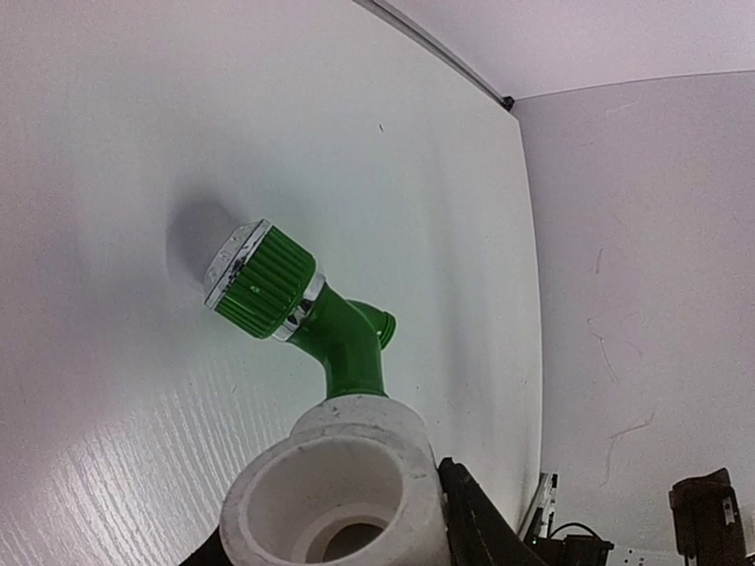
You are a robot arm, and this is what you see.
estimated depth of the white fitting at (345, 494): 8.5 centimeters
side shift to align with the white fitting at (345, 494): 0.6 centimeters to the left
